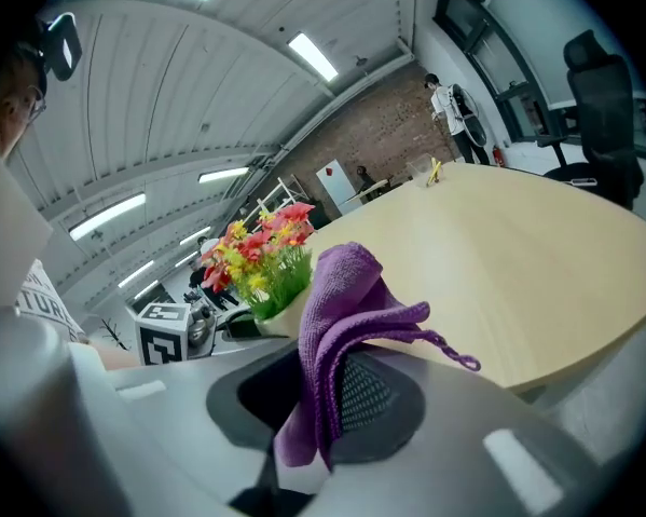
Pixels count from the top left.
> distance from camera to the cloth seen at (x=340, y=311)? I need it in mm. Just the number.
87
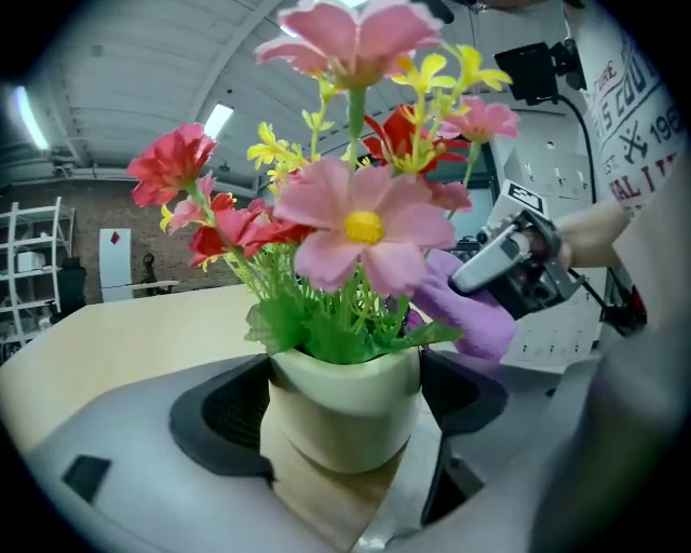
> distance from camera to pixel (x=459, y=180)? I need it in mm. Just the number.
1843
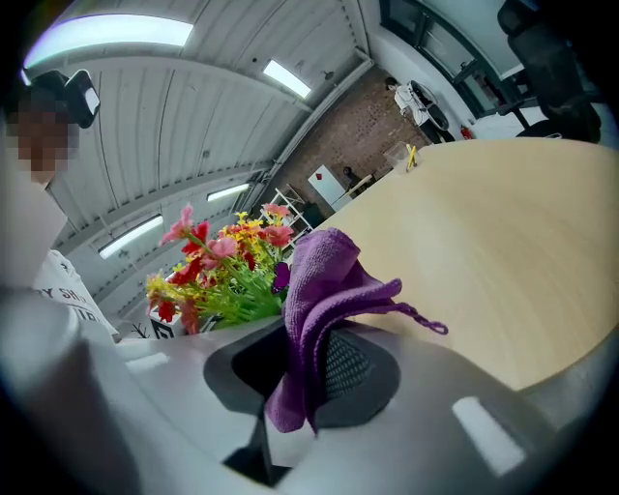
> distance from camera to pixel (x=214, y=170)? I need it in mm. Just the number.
2732
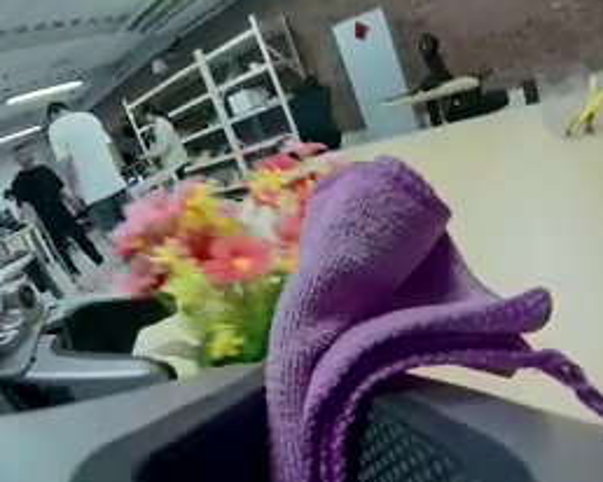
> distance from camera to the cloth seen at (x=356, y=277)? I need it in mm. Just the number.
89
